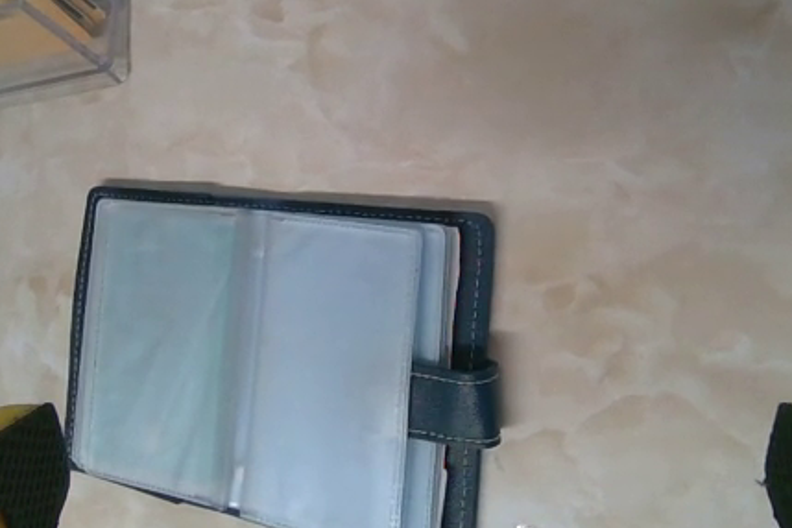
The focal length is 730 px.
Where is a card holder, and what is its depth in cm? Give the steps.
Pixel: (248, 384)
Endpoints: (274, 526), (298, 202)
Size in the image = sqrt((298 - 274)^2 + (526 - 202)^2) = 325 px
Real size ≈ 10.0 cm
Distance from the camera = focal length * real size / size in the image = 730 * 10.0 / 325 = 22.5 cm
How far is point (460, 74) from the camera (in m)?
0.223
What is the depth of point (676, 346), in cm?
19.0
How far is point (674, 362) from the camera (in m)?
0.190
